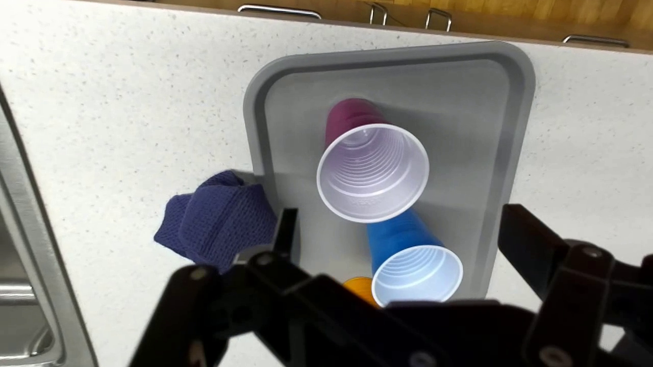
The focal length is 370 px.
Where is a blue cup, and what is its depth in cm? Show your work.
Pixel: (402, 236)
Edges: (372, 259), (453, 253)
Size in pixels = sqrt((453 - 372)^2 + (259 - 253)^2) = 81 px
Physical size: about 8.2 cm
Depth = focal length * physical size / size in pixels = 370 * 8.2 / 81 = 37.5 cm
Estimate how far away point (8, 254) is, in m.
0.606
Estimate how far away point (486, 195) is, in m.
0.476
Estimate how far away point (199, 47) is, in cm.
35.5
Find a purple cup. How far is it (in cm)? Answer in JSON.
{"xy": [352, 114], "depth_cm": 33.3}
